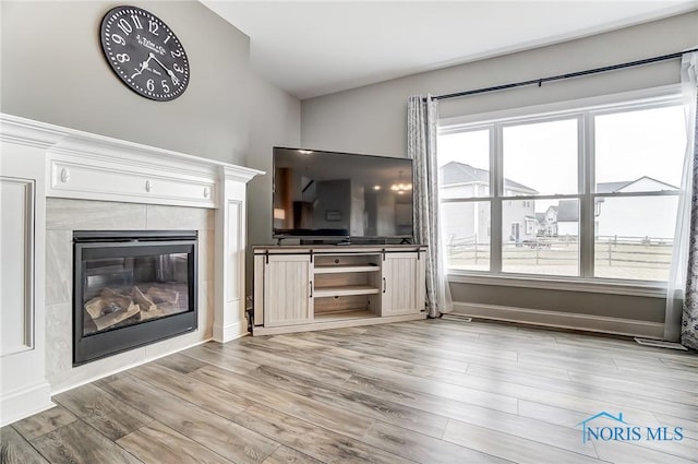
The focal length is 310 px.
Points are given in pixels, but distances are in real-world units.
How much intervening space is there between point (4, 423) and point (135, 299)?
833 mm

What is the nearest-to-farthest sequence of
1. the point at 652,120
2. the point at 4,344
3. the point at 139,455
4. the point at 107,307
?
the point at 139,455
the point at 4,344
the point at 107,307
the point at 652,120

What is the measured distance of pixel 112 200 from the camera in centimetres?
191

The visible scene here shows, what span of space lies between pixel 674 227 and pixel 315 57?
3669 millimetres

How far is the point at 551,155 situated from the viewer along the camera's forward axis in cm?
310

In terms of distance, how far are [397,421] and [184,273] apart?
1885 millimetres

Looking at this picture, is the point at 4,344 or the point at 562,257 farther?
the point at 562,257

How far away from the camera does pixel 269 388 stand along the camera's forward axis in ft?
5.78

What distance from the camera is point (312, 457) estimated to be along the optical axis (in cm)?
122

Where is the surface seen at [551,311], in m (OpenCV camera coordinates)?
(1.98, 0.78, 3.02)

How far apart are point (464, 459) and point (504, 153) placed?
117 inches

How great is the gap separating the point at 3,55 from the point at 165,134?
83cm

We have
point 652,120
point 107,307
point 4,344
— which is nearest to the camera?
point 4,344

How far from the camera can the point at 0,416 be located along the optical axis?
1.40 m

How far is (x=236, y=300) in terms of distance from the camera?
2645 millimetres

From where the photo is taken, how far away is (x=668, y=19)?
257 centimetres

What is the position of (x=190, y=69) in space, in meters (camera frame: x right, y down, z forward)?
(-1.26, -1.29, 2.44)

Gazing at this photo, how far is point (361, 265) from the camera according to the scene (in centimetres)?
321

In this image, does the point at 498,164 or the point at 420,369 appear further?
the point at 498,164

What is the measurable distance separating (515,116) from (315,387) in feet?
10.2

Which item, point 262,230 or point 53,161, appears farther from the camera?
point 262,230

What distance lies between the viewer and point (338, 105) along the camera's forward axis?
404 cm

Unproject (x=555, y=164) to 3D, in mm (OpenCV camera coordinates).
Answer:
(2063, -675, 3078)
